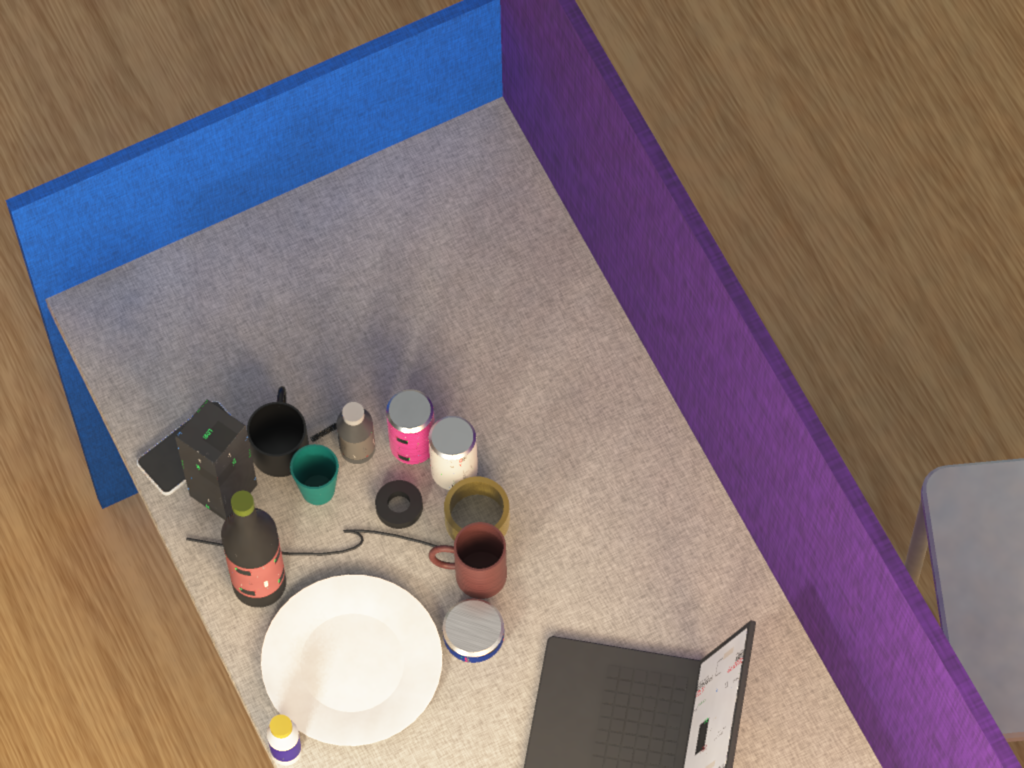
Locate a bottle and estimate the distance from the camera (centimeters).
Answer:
(355, 434), 496.5 centimeters

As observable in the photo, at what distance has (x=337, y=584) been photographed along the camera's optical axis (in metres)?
4.96

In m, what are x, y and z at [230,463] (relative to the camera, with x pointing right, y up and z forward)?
(-0.386, -0.109, 4.883)

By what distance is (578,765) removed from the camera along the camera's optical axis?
485.5 cm

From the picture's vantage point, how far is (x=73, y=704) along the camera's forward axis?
18.880 ft

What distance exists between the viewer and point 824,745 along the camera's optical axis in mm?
4876

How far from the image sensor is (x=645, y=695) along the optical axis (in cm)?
489.4

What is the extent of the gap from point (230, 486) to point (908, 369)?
1.49 metres

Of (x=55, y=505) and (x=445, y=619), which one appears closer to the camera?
(x=445, y=619)

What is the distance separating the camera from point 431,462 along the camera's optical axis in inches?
196.41

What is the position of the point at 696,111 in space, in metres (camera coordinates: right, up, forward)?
(0.320, 0.473, 6.185)

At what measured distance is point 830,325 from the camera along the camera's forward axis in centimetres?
601.6

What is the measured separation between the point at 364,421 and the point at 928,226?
148.9 cm

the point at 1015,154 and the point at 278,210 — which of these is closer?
the point at 278,210

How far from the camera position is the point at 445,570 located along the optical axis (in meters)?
4.99

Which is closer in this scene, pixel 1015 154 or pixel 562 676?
pixel 562 676

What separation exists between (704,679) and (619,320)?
0.57m

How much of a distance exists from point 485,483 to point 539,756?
39.8cm

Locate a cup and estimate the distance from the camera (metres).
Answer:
(315, 473), 5.037 metres
